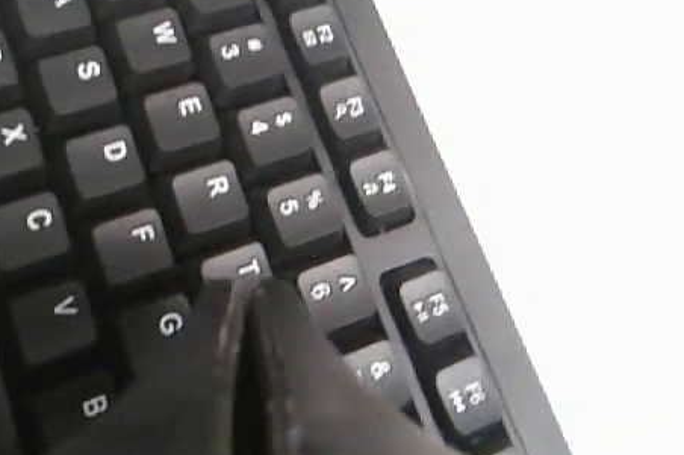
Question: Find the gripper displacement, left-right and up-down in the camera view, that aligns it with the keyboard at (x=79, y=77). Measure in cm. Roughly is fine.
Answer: left 3, up 3

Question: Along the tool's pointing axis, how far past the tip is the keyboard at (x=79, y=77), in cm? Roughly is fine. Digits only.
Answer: 6

